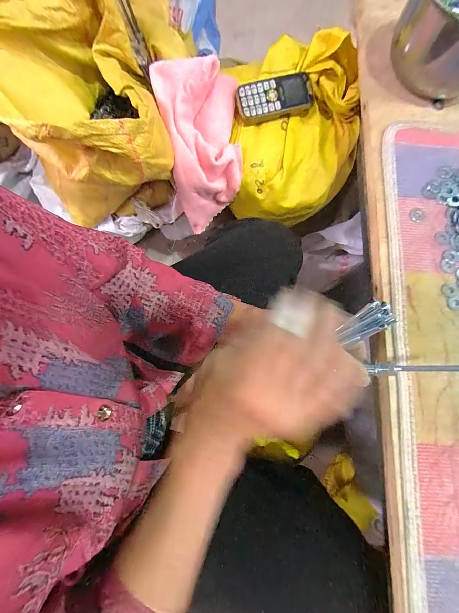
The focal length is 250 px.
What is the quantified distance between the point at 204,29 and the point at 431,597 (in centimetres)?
102.2

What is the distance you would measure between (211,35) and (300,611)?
1067mm

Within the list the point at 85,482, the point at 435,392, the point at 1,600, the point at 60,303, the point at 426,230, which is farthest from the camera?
the point at 426,230

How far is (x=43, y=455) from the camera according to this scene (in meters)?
0.184

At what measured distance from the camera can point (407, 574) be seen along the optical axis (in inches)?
10.10

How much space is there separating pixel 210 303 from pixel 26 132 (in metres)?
0.265

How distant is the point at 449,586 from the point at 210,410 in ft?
1.077

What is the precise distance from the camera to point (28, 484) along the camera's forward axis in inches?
6.60

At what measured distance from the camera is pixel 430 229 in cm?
32.9

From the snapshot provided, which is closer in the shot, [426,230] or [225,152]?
[426,230]

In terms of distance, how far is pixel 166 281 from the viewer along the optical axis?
0.321 m

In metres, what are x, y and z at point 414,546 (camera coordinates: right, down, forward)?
(0.193, 0.250, 0.261)

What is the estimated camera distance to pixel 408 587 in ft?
0.831

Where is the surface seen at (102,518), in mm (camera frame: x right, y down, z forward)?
(-109, 182, 215)

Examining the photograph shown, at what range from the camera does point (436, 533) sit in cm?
26.4

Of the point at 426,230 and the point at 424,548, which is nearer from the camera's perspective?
the point at 424,548

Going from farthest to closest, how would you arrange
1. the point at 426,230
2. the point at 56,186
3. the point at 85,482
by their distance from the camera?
the point at 56,186 > the point at 426,230 > the point at 85,482

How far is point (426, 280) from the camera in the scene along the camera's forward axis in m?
0.315

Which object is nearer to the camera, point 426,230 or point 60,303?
point 60,303

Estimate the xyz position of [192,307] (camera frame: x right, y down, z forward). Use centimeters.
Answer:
(-4.4, 0.1, 30.2)

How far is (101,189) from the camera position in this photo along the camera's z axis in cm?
45.5

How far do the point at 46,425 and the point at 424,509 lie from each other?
380mm

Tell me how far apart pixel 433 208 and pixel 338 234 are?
18.0 cm
